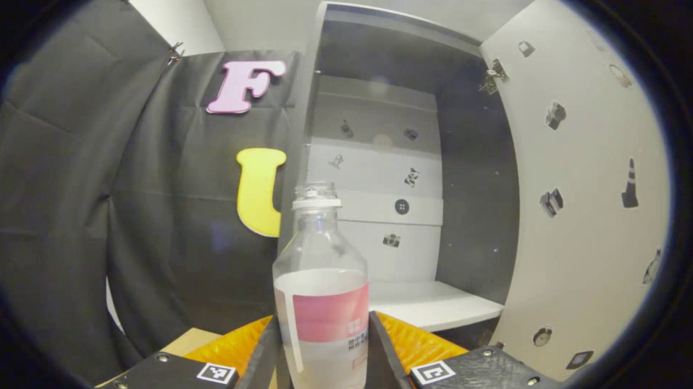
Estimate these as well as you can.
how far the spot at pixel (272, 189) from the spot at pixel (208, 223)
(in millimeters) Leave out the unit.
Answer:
251
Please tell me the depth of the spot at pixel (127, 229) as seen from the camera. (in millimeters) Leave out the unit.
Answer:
548
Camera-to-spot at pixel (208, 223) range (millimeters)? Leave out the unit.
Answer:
647
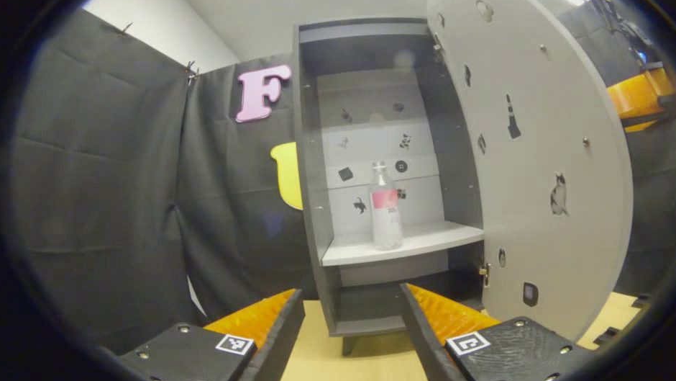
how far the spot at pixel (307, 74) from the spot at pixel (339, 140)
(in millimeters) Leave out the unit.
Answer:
268
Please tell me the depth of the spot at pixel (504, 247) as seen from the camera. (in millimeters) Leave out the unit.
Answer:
326
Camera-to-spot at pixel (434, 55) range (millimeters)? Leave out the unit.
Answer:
496
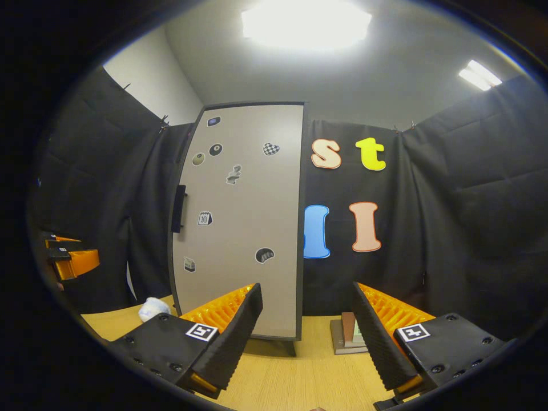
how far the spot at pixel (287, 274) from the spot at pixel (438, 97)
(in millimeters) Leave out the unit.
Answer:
2772
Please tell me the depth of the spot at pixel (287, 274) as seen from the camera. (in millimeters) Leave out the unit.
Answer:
391
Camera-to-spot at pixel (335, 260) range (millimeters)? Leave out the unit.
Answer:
850
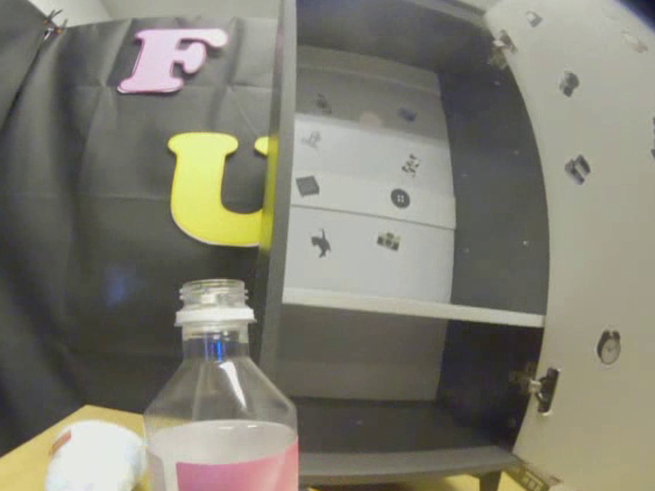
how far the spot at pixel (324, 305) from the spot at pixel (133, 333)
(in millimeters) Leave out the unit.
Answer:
594
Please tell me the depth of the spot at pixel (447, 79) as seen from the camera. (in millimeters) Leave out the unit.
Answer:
776
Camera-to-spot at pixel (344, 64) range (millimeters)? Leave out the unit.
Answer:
779
